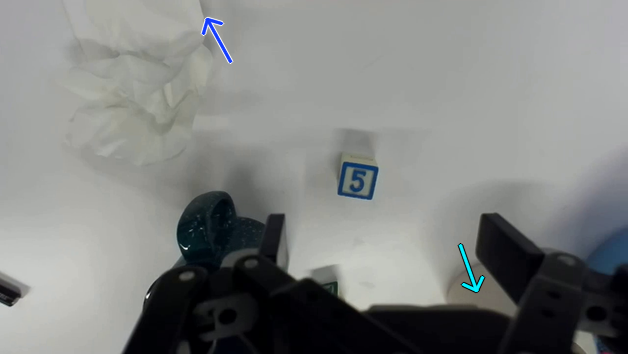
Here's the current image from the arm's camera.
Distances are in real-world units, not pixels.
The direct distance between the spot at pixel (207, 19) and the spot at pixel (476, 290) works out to 32.0 cm.
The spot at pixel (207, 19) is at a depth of 28.8 cm.
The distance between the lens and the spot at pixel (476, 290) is 31.5 cm.
